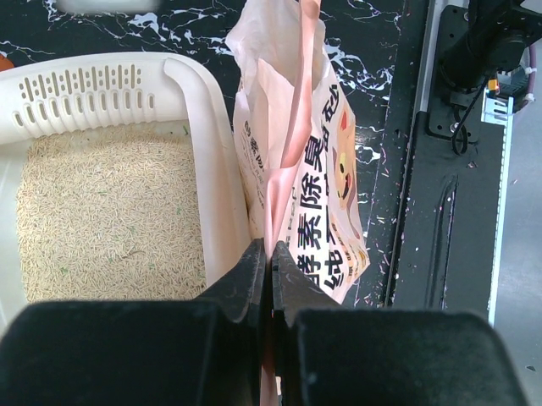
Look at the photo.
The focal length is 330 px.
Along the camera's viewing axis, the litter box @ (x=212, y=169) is 0.285 m out.
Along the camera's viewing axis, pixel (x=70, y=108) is 0.333 m out.
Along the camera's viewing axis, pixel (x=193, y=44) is 0.446 m out.
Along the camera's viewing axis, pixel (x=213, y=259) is 0.253 m out.
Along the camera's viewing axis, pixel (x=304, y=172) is 0.216 m out.
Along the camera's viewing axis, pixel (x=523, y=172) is 0.435 m out.
